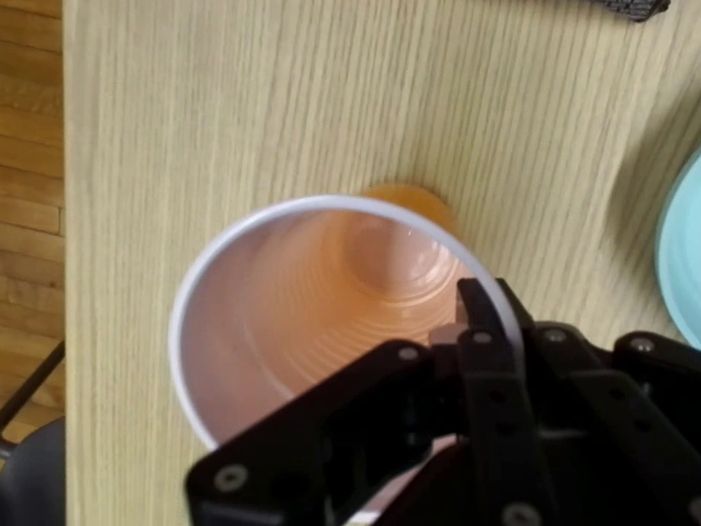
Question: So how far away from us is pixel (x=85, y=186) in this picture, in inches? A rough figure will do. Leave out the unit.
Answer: 11

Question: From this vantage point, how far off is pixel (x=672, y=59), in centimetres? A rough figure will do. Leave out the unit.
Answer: 21

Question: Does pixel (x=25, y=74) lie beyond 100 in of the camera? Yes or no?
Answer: no

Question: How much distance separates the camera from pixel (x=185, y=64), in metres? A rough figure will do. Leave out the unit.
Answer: 0.25

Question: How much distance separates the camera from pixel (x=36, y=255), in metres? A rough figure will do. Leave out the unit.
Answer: 1.24

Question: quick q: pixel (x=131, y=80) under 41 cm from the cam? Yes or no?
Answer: yes

